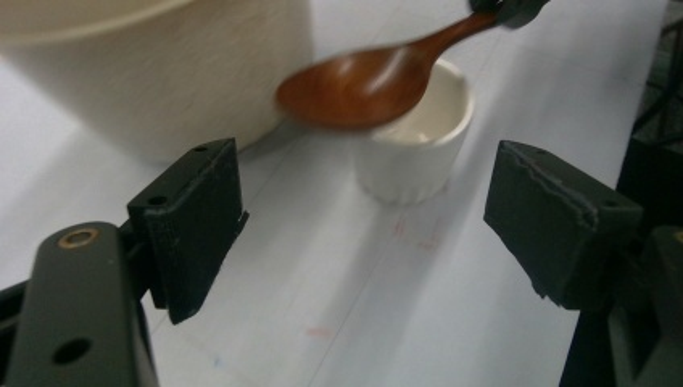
Q: In terms of distance to the camera, which is greater: the spot at [564, 49] or the spot at [274, 16]?
A) the spot at [274, 16] B) the spot at [564, 49]
A: B
Q: distance from camera to the spot at [506, 286]?
A) 194 centimeters B) 91 centimeters C) 20 centimeters D) 42 centimeters
A: C
Q: What is the depth value of the spot at [398, 282]?
A) 51 centimeters B) 21 centimeters C) 32 centimeters
A: B
Q: Between the spot at [343, 89] and the spot at [506, 286], what's the distance?
A) 8 centimeters B) 5 centimeters C) 14 centimeters D) 3 centimeters
A: C
Q: Do you think the spot at [343, 89] or the spot at [606, 203] is closer to the camera?
A) the spot at [606, 203] B) the spot at [343, 89]
A: A
